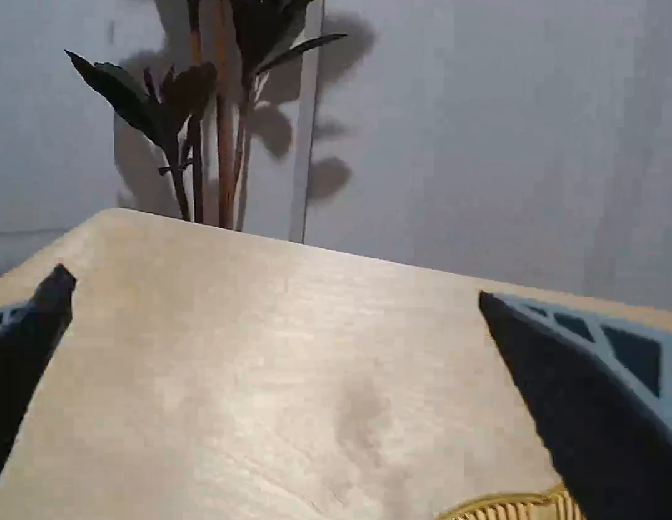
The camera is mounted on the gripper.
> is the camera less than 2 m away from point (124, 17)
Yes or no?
yes
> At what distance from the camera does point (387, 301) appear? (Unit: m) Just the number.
0.43
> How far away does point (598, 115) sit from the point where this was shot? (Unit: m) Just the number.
1.48
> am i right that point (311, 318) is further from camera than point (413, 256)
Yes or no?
no
